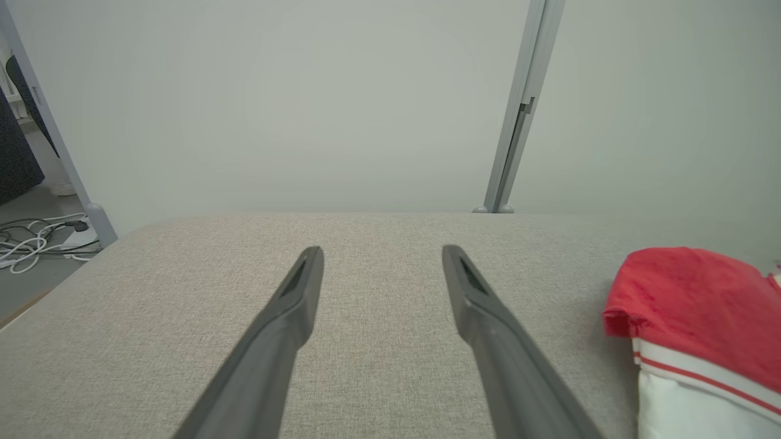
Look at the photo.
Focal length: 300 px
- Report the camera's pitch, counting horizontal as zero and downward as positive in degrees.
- 28°
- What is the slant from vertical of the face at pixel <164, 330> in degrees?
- 90°
